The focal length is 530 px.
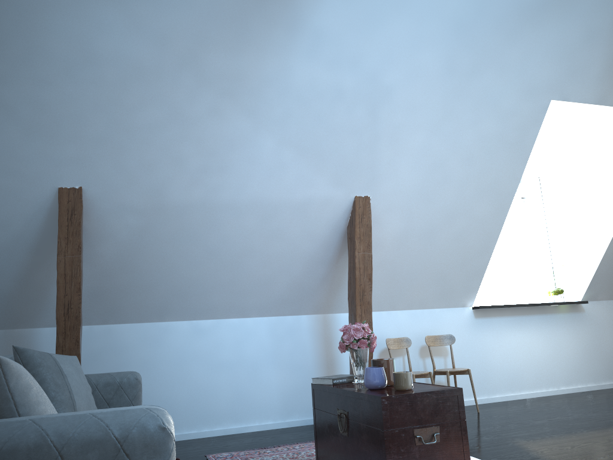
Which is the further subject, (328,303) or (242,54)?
(328,303)

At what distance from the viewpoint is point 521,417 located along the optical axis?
4.39 m

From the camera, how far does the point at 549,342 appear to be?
223 inches

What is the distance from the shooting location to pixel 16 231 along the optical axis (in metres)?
3.70

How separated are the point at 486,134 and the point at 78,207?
3.24m

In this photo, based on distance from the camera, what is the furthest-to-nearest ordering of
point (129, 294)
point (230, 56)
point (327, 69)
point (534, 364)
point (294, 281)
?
point (534, 364) > point (294, 281) > point (129, 294) > point (327, 69) > point (230, 56)

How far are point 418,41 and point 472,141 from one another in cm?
103

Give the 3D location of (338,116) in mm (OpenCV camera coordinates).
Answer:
(240, -850, 3977)

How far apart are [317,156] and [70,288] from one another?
201 centimetres

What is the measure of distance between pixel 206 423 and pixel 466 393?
255cm

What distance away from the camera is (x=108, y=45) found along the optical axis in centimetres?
330

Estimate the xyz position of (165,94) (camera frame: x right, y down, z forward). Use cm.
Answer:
(-94, -90, 354)

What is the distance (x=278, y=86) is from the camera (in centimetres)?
373

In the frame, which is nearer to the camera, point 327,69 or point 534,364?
point 327,69

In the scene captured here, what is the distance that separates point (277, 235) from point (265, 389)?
137 cm

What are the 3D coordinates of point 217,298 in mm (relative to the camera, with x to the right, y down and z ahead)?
(-754, 577, 4470)

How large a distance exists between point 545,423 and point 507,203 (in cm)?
191

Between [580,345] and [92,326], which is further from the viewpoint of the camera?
[580,345]

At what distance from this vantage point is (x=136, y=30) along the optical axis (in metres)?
3.30

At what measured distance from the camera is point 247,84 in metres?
3.66

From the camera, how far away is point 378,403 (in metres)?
2.35

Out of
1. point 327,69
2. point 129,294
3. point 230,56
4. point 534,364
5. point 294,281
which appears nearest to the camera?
point 230,56

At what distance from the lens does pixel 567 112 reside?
15.6 ft
